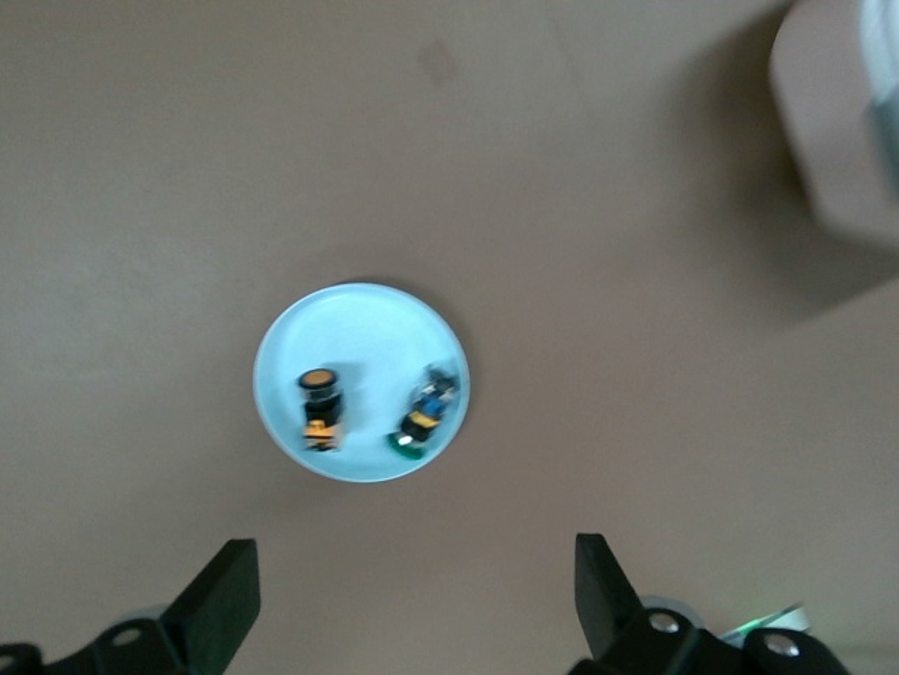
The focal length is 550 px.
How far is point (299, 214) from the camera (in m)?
0.453
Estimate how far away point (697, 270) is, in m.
0.475
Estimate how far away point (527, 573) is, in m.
0.557
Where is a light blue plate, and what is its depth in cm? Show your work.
Location: (372, 333)
Opposite edges: (254, 382), (469, 382)
Span in pixels = 469 − 254 = 215 px
Actual span ≈ 18.9 cm
Depth = focal length × actual span / span in pixels = 550 × 18.9 / 215 = 48.3 cm
